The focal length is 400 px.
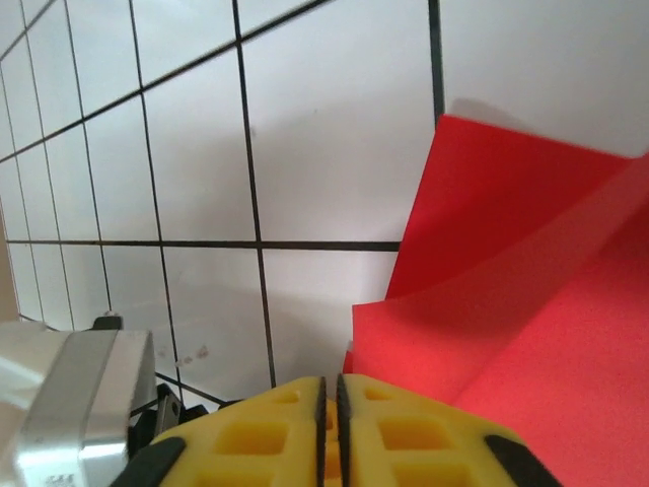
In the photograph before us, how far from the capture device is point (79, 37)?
1.001 ft

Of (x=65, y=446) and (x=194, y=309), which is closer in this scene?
(x=65, y=446)

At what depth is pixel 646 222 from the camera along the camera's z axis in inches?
4.14

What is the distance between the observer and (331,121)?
166 mm

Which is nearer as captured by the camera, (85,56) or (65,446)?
(65,446)

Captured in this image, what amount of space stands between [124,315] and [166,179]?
0.14m

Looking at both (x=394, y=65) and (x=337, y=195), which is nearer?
(x=394, y=65)

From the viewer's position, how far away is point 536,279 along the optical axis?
0.12 metres

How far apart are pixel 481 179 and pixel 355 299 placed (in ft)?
0.24

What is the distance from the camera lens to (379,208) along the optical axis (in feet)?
0.52

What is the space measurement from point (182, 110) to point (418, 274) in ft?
0.56

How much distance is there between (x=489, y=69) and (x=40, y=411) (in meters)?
0.16

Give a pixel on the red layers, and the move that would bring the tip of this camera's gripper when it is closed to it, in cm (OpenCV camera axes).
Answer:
(527, 304), offset (6.1, -1.7, 3.1)

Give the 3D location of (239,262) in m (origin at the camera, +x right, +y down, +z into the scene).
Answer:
(-0.046, 0.008, 0.218)

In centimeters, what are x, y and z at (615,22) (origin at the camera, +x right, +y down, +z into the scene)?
(7.6, -5.9, 10.4)

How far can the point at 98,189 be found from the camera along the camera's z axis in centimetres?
32.1

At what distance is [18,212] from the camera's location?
0.48m

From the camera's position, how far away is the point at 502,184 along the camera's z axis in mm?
126
